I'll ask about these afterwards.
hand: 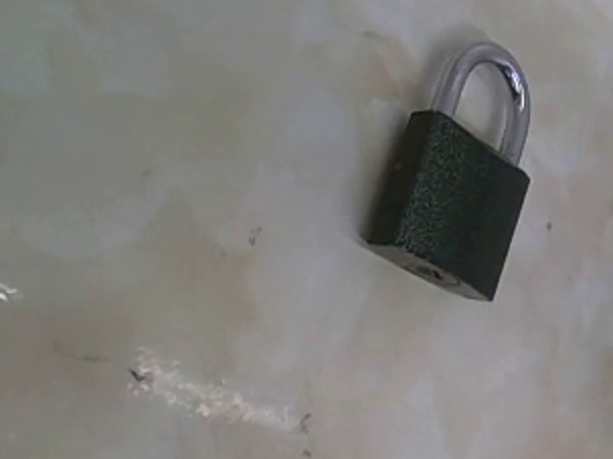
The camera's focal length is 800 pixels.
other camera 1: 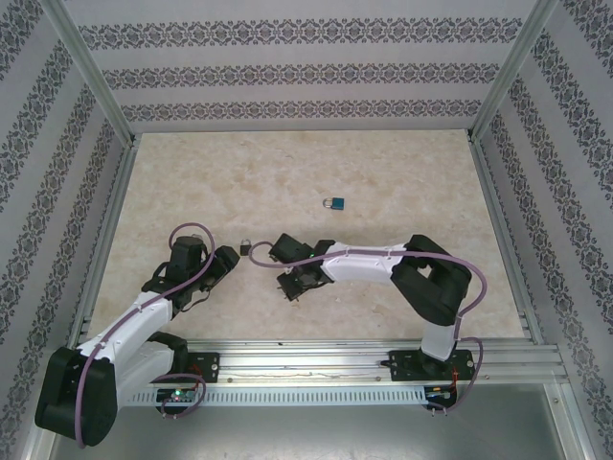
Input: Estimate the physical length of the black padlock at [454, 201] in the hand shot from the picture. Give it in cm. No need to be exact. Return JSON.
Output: {"result_cm": 5}
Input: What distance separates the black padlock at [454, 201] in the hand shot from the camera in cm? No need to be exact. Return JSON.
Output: {"result_cm": 16}
